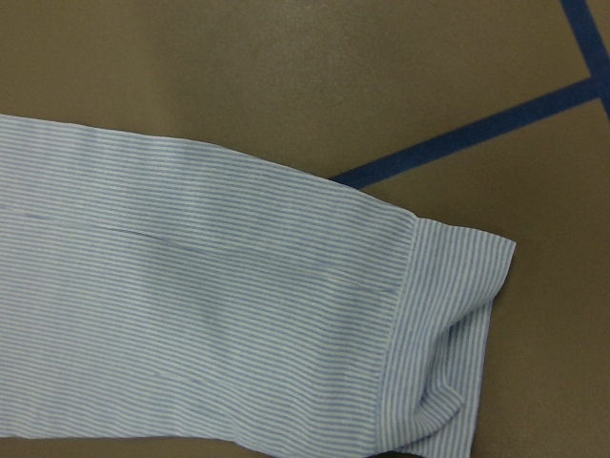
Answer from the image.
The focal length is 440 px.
1. What's the range from the camera to the point at (258, 290) (inches)? No need to be exact. Digits only.
8
2. So is the point at (561, 317) further from the camera than 4 inches, would you say? Return a boolean.
true
3. What's the z-distance of the point at (92, 105) from the camera (inches)? No need to be exact. Digits only.
9
4. What's the camera depth reading for the point at (495, 437) (inches)? No need to be exact. Digits only.
8
5. Compute the depth of the point at (243, 402) in camera coordinates. Use inches. No need to be exact. Digits only.
8
6. What is the depth value of the point at (132, 439) (inches)? No need to be exact. Digits only.
9
7. Is it more than 4 inches from the camera to the point at (592, 125)? Return a boolean.
true
8. What's the as-the-crow-flies distance from the point at (592, 125) to the point at (92, 105) (inches)? No need to be exact. Digits only.
9
